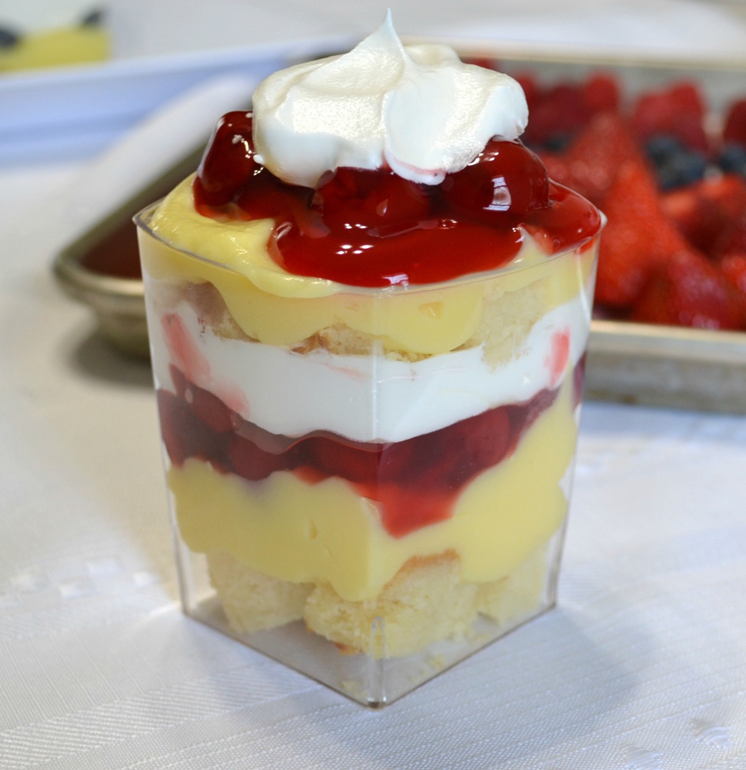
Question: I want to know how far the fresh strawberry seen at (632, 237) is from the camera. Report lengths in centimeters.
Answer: 35.6

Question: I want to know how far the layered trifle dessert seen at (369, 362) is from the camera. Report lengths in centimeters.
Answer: 21.6

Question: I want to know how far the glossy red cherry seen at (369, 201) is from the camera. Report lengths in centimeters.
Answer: 21.5

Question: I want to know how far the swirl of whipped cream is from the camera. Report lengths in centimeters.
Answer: 22.0

